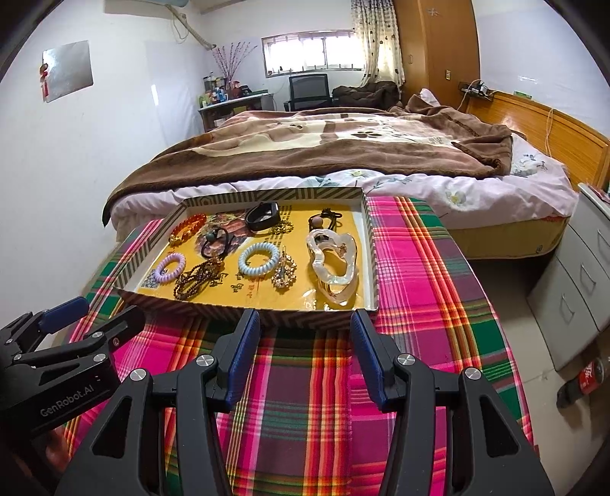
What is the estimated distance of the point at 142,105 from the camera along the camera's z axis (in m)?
1.214

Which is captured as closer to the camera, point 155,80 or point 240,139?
point 240,139

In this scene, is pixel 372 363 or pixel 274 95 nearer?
pixel 372 363

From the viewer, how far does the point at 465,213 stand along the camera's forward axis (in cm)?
51.2

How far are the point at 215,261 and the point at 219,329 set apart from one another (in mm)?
94

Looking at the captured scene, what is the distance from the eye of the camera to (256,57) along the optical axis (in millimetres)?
1921

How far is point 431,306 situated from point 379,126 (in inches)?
46.15

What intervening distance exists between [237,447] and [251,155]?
85.5 centimetres

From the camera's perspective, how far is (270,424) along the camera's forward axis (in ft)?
0.487

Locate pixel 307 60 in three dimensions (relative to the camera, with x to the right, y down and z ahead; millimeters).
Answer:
(53, -2221, 1980)

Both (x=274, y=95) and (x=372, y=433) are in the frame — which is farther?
(x=274, y=95)

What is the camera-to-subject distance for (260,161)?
71.1 centimetres

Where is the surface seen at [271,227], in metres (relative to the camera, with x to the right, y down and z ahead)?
(-0.045, -0.042, 0.333)

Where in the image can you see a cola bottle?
[583, 377]

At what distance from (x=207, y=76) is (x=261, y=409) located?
119.67 inches

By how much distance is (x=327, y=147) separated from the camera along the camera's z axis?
77.6cm

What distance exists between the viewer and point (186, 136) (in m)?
1.871

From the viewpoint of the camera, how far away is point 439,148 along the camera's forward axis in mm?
771
